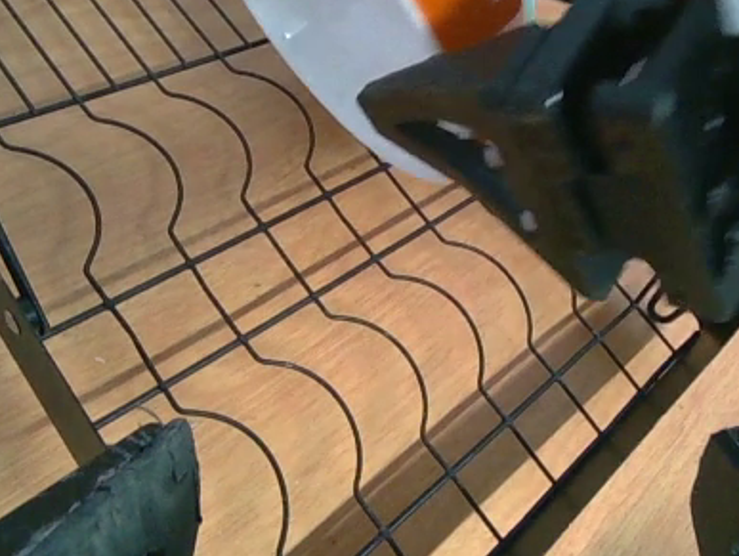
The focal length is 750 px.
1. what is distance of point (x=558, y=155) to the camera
13.4 cm
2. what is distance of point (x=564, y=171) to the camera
13.7 cm
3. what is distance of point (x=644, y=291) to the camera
39.9 cm
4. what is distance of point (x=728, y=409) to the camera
38.9 cm
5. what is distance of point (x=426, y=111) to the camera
16.7 cm
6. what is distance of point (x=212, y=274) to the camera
32.9 cm
